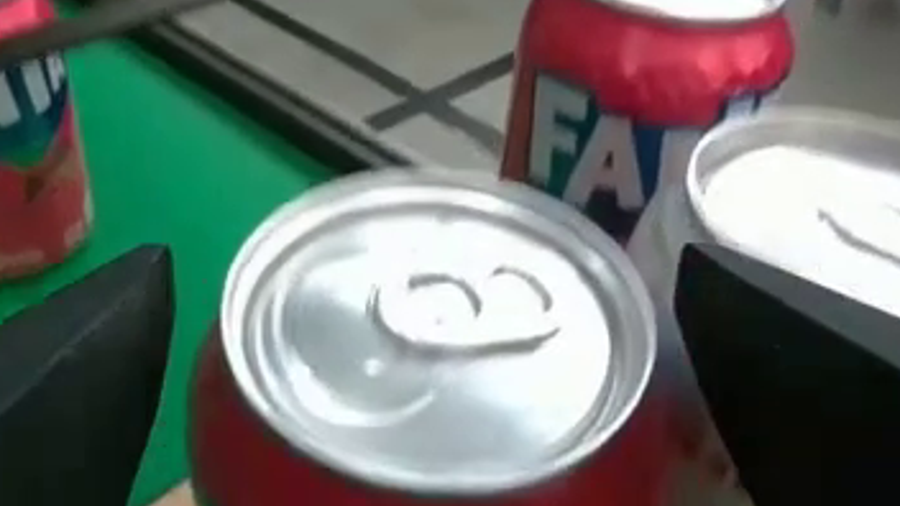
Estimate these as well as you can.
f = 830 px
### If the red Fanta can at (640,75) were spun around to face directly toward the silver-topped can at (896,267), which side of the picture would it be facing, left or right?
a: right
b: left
a

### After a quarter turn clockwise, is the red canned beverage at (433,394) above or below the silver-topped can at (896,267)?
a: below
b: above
b

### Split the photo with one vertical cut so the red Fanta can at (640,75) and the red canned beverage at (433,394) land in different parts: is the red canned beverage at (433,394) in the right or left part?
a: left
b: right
a

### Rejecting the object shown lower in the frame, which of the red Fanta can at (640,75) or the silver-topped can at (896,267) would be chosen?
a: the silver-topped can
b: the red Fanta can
b

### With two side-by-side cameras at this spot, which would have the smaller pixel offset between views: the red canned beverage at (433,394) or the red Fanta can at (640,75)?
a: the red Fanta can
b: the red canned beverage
a

